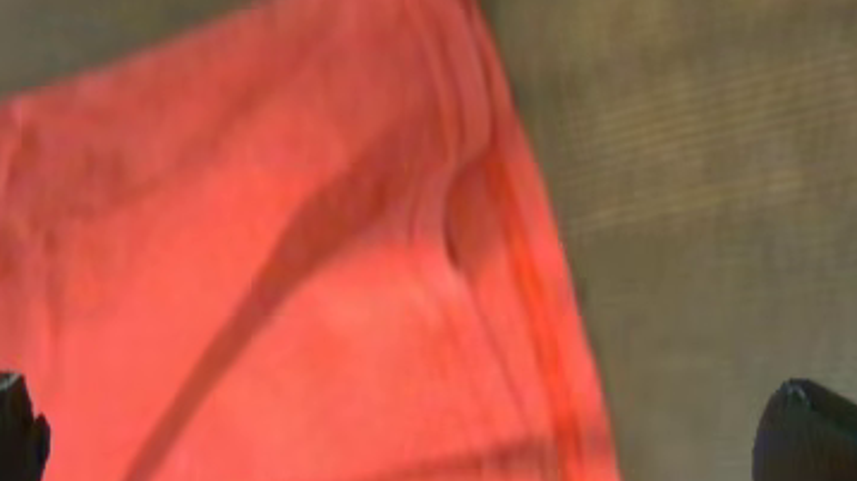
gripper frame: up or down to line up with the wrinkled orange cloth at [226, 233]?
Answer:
You'd move down.
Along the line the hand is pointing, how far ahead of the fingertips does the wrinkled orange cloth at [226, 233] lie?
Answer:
The wrinkled orange cloth at [226, 233]: 125 mm.
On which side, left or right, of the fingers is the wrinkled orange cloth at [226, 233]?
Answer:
left
